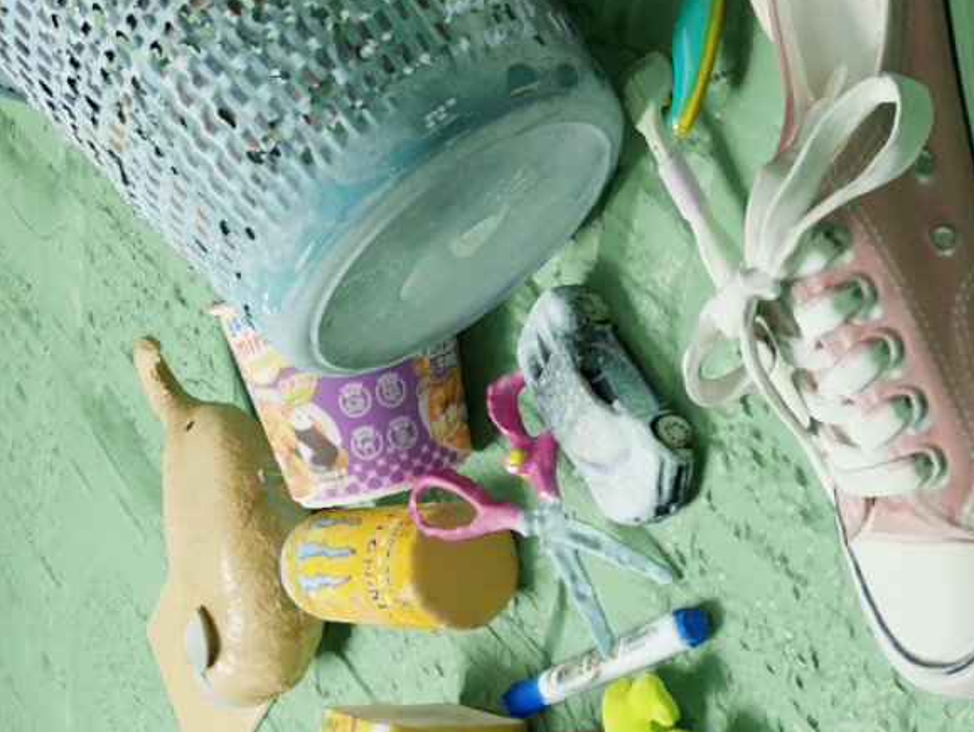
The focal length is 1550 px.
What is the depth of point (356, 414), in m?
0.64
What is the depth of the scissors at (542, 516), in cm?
63.0
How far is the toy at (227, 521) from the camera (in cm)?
88.4
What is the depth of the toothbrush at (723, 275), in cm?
52.3
